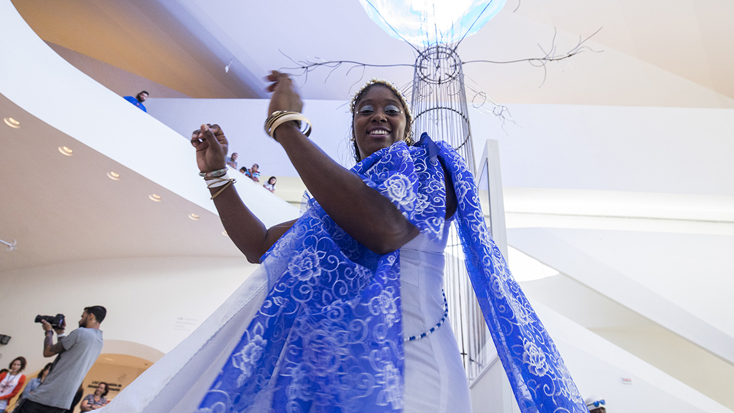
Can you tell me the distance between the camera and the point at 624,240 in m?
7.11

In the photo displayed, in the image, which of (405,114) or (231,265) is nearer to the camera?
(405,114)

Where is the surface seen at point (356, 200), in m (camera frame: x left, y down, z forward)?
(0.01, -0.01, 0.61)

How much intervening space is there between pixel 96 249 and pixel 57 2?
4071mm

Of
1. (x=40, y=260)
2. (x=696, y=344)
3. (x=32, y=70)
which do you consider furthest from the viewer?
(x=40, y=260)

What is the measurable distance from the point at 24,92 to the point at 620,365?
8.41m

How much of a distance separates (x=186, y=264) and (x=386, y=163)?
6.99m

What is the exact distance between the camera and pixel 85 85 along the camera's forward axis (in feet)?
15.1

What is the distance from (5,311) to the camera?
285 inches

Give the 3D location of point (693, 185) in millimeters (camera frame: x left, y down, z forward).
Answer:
(-4305, -281, 6071)

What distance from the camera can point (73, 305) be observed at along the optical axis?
7028 mm

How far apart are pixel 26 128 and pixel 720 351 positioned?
839 cm

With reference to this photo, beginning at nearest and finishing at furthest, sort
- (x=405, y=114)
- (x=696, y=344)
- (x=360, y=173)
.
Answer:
(x=360, y=173), (x=405, y=114), (x=696, y=344)

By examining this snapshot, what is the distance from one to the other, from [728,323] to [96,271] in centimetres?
924

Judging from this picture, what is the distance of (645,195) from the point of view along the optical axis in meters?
6.35

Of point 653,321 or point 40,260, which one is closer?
point 653,321

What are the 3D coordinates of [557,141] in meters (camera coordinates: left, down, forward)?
(-2.70, -0.92, 6.56)

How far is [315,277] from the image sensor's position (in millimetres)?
615

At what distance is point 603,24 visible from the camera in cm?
639

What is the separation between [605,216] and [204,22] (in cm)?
692

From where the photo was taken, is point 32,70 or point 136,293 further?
point 136,293

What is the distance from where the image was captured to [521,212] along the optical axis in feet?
24.6

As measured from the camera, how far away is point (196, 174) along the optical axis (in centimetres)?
573
